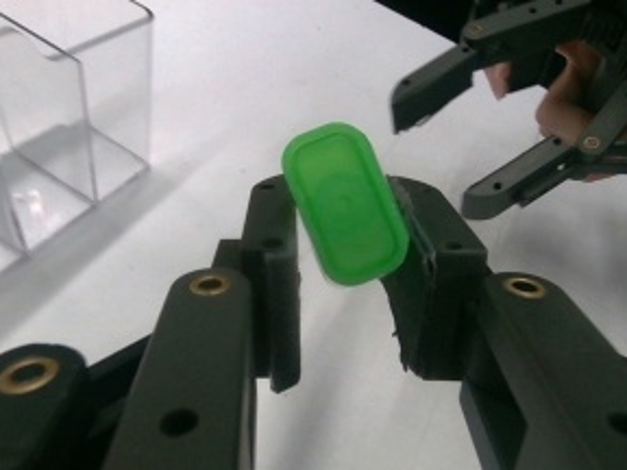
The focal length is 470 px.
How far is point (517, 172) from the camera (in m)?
0.170
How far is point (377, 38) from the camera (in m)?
0.434
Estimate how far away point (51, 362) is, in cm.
6.3
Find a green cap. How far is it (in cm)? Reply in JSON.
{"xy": [345, 203], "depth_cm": 9.3}
